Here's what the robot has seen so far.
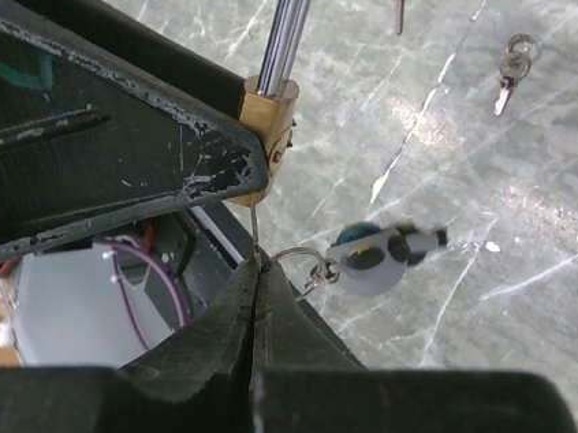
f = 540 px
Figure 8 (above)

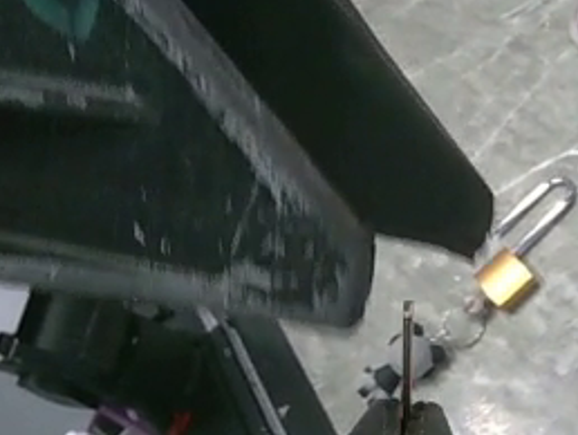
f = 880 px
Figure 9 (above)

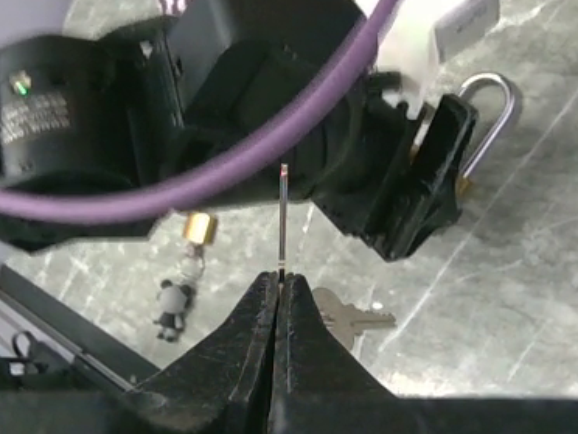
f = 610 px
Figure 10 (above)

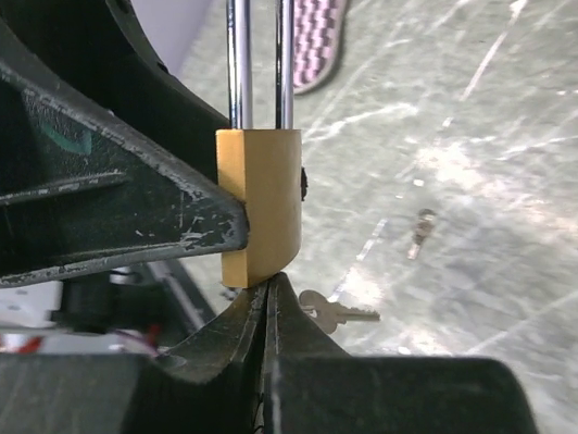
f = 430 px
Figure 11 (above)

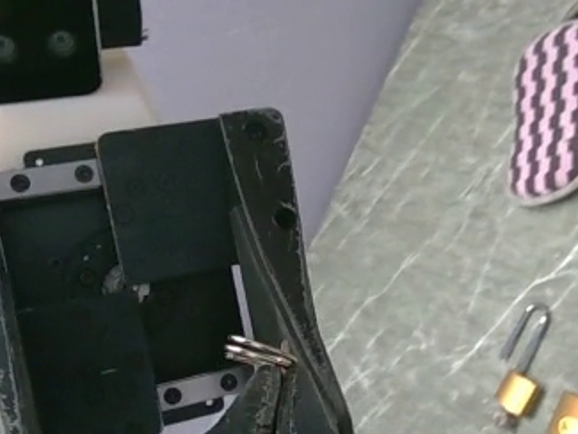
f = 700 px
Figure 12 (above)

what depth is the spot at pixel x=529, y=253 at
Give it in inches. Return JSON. {"estimate_in": 22}
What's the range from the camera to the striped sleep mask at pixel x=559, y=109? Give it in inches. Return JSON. {"estimate_in": 22}
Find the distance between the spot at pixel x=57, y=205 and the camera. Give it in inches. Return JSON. {"estimate_in": 9}
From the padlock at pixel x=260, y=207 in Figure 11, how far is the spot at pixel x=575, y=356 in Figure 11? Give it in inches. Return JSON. {"estimate_in": 10}
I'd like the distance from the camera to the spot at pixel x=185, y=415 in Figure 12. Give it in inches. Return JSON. {"estimate_in": 9}
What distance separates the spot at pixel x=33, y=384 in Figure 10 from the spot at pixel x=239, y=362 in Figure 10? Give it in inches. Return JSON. {"estimate_in": 24}
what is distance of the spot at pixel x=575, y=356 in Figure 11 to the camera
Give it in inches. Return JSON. {"estimate_in": 11}
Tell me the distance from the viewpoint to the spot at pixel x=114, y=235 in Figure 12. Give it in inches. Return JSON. {"estimate_in": 9}
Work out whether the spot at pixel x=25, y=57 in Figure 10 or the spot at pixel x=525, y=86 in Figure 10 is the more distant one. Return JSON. {"estimate": "spot at pixel x=525, y=86 in Figure 10"}
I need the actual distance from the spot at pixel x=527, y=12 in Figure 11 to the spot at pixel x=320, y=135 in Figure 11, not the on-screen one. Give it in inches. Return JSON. {"estimate_in": 8}
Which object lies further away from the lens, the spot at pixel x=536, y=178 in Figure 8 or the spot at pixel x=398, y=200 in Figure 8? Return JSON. {"estimate": "spot at pixel x=398, y=200 in Figure 8"}
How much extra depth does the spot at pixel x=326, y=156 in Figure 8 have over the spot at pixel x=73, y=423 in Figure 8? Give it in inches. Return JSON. {"estimate_in": 14}
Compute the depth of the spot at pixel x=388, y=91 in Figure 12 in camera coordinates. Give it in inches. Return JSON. {"estimate_in": 32}
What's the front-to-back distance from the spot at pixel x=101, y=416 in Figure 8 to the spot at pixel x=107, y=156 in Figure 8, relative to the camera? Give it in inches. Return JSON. {"estimate_in": 3}
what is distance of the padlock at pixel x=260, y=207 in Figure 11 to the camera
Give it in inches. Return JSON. {"estimate_in": 5}
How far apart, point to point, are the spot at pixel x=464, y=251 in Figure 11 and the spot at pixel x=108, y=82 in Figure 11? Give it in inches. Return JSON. {"estimate_in": 11}
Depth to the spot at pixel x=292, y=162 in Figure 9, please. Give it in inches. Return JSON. {"estimate_in": 4}
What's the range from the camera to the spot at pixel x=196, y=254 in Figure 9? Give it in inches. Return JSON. {"estimate_in": 5}
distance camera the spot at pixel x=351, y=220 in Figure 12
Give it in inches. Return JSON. {"estimate_in": 31}
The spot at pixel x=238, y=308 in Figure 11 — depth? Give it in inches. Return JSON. {"estimate_in": 4}
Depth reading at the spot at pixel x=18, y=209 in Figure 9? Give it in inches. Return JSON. {"estimate_in": 5}
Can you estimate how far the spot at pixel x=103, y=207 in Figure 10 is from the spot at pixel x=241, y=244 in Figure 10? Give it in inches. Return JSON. {"estimate_in": 13}
